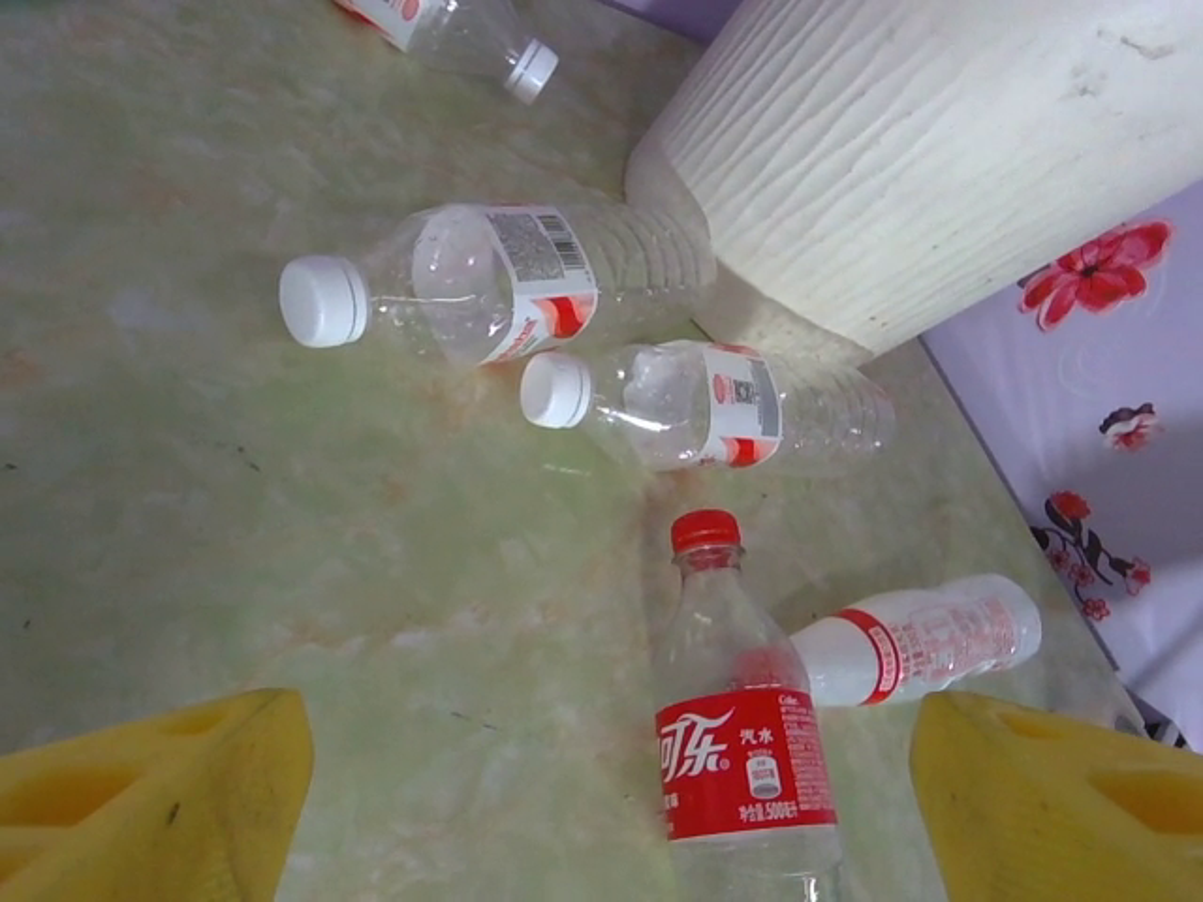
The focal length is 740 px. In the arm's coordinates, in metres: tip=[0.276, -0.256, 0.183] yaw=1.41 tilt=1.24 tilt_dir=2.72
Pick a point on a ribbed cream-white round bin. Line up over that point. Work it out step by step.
Ribbed cream-white round bin: at (888, 158)
Spot straight below the gripper: (259, 843)
Gap right in the image ≈ 0.169 m
Gap up in the image ≈ 0.294 m
Image right, in the arm's axes = (cos(yaw), sin(yaw)) = (cos(1.41), sin(1.41)) = (0.160, 0.987)
Image up, in the arm's axes = (-sin(yaw), cos(yaw)) = (-0.987, 0.160)
Move = gap right × image right + gap up × image up = 0.169 × (0.160, 0.987) + 0.294 × (-0.987, 0.160) = (-0.263, 0.214) m
Goal = tip + move = (0.276, -0.256) + (-0.263, 0.214) = (0.013, -0.042) m
Distance to move = √((-0.263)² + 0.214²) = 0.339 m
Already lined up (within 0.02 m)? 0.339 ≥ 0.02, so no
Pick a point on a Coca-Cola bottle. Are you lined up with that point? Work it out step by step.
Coca-Cola bottle: at (749, 812)
Spot straight below the gripper: (259, 843)
Gap right in the image ≈ 0.140 m
Gap up in the image ≈ 0.018 m
Image right, in the arm's axes = (cos(yaw), sin(yaw)) = (cos(1.41), sin(1.41)) = (0.160, 0.987)
Image up, in the arm's axes = (-sin(yaw), cos(yaw)) = (-0.987, 0.160)
Move = gap right × image right + gap up × image up = 0.140 × (0.160, 0.987) + 0.018 × (-0.987, 0.160) = (0.005, 0.141) m
Goal = tip + move = (0.276, -0.256) + (0.005, 0.141) = (0.281, -0.115) m
Distance to move = √(0.005² + 0.141²) = 0.141 m
Lined up (within 0.02 m)? 0.141 ≥ 0.02, so no
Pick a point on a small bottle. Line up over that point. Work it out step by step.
Small bottle: at (673, 404)
Spot straight below the gripper: (259, 843)
Gap right in the image ≈ 0.114 m
Gap up in the image ≈ 0.182 m
Image right, in the arm's axes = (cos(yaw), sin(yaw)) = (cos(1.41), sin(1.41)) = (0.160, 0.987)
Image up, in the arm's axes = (-sin(yaw), cos(yaw)) = (-0.987, 0.160)
Move = gap right × image right + gap up × image up = 0.114 × (0.160, 0.987) + 0.182 × (-0.987, 0.160) = (-0.161, 0.142) m
Goal = tip + move = (0.276, -0.256) + (-0.161, 0.142) = (0.115, -0.114) m
Distance to move = √((-0.161)² + 0.142²) = 0.215 m
Already lined up (within 0.02 m)? 0.215 ≥ 0.02, so no
